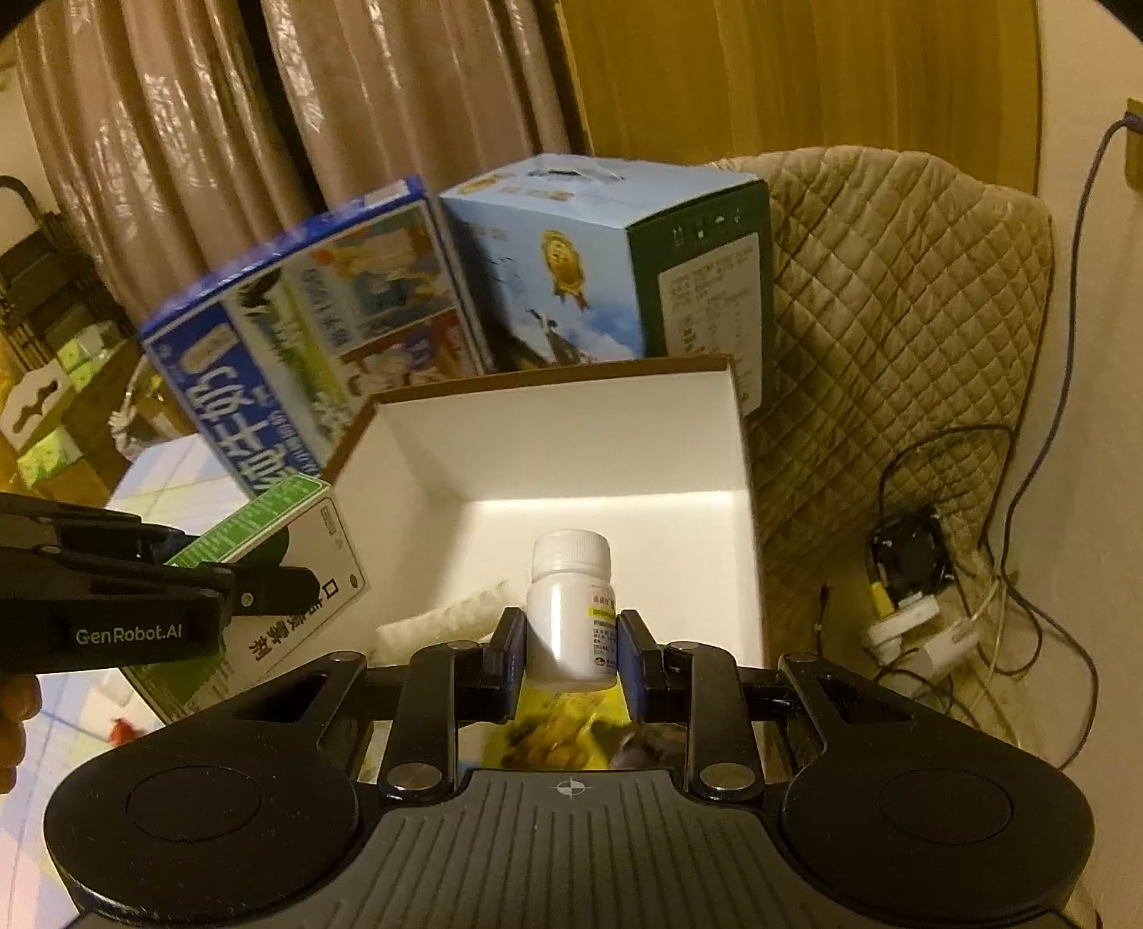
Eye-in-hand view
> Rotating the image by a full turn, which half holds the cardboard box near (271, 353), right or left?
left
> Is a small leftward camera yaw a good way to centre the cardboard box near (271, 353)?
yes
